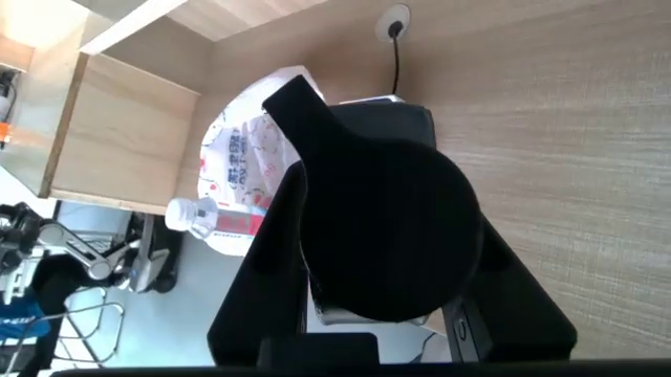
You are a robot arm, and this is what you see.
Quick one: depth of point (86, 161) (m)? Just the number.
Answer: 0.75
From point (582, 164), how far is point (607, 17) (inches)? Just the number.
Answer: 6
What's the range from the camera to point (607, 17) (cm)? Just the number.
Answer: 34
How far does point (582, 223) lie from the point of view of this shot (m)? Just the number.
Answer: 0.32
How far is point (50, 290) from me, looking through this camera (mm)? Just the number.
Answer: 2373
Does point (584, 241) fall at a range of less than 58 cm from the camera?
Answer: Yes
